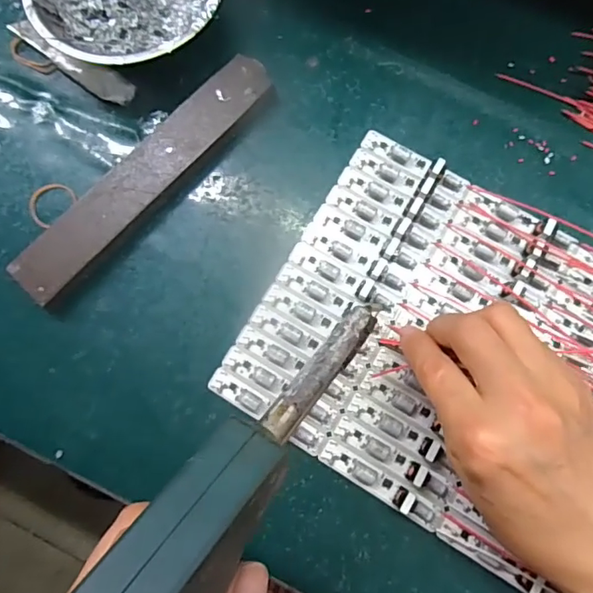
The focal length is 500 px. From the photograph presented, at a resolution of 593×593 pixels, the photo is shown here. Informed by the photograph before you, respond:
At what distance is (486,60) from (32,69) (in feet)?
1.030

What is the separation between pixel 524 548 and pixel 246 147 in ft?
0.882

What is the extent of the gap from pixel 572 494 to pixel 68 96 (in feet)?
1.219

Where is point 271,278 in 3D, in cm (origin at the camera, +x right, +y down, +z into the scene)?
(-1.5, -1.2, 31.2)

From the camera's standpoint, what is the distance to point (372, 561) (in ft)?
0.925

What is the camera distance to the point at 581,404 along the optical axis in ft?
0.714

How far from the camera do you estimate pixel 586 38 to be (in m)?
0.324

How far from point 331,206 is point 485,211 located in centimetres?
9.6

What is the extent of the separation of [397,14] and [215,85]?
0.138 meters

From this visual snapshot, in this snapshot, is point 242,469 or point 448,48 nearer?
point 242,469

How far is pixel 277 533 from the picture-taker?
287 millimetres

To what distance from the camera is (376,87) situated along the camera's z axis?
329 millimetres

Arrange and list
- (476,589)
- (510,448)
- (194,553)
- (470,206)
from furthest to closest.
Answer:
(470,206)
(476,589)
(510,448)
(194,553)

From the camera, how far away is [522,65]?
0.326 m

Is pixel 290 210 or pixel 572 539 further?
pixel 290 210

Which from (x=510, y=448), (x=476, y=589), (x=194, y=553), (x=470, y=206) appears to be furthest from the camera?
(x=470, y=206)

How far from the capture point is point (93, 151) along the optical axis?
1.095 ft

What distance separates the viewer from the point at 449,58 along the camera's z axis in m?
0.330

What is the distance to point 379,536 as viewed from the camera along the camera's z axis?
28.4 centimetres

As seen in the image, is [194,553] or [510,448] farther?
[510,448]

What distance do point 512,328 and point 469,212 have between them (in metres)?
0.103

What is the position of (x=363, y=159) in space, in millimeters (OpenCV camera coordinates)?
(44, -89, 320)

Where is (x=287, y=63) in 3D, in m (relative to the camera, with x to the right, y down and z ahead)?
(-0.006, -0.161, 0.337)
